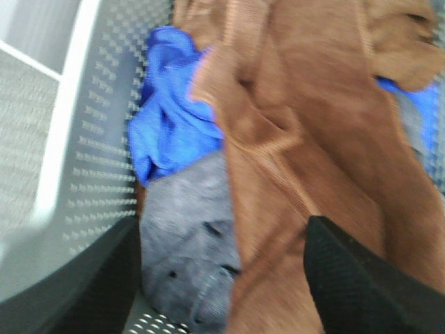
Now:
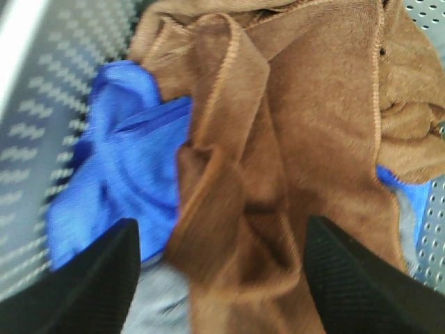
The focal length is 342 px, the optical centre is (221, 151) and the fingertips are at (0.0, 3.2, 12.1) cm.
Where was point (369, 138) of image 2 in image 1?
[361, 51]
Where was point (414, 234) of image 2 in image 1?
[424, 133]
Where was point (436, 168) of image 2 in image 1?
[428, 70]
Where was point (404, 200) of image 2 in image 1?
[406, 102]
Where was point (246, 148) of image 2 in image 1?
[257, 68]
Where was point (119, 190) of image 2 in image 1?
[172, 110]
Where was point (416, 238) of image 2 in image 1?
[428, 137]
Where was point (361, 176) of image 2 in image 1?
[359, 82]
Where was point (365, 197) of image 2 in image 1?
[364, 98]
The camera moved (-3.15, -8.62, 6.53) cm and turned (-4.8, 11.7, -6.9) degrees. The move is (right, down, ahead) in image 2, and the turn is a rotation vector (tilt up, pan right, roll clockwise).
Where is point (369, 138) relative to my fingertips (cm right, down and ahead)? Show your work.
Match in image 1: (361, 51)
Lens distortion: small
Corrected for the turn = (361, 51) rotated by (4.8, -11.7, 6.9) degrees = (299, 39)
Disparity in y = 39 − 138 = -99 px
Pixels from centre = 39 − 151 = -112 px
Depth = (focal length × move down − pixels from centre × move ahead) / disparity = (342 × (-8.62) − (-112) × 6.53) / (-99) = (-2948.04 − (-731.36)) / (-99) = -2216.68 / (-99) = 22.4 cm
Right of the camera = (x − centre x) × depth / focal length = (369 − 221) × 22.4 / 342 = 9.7 cm
Down from the camera = (y − centre y) × depth / focal length = (138 − 151) × 22.4 / 342 = -0.9 cm
Offset = (right, down, depth) − fingertips = (9.7, -0.9, 22.4) − (0.0, 3.2, 12.1) = (9.7, -4.1, 10.3) cm
Between the fingers? no
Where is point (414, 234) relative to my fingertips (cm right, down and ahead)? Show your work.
Match in image 1: (424, 133)
Lens distortion: small
Corrected for the turn = (424, 133) rotated by (4.8, -11.7, 6.9) degrees = (342, 126)
Disparity in y = 126 − 234 = -108 px
Pixels from centre = 126 − 151 = -25 px
Depth = (focal length × move down − pixels from centre × move ahead) / disparity = (342 × (-8.62) − (-25) × 6.53) / (-108) = (-2948.04 − (-163.25)) / (-108) = -2784.79 / (-108) = 25.8 cm
Right of the camera ≈ 14.4 cm
Down from the camera ≈ 6.2 cm
Offset = (right, down, depth) − fingertips = (14.4, 6.2, 25.8) − (0.0, 3.2, 12.1) = (14.4, 3.0, 13.7) cm
Between the fingers? no
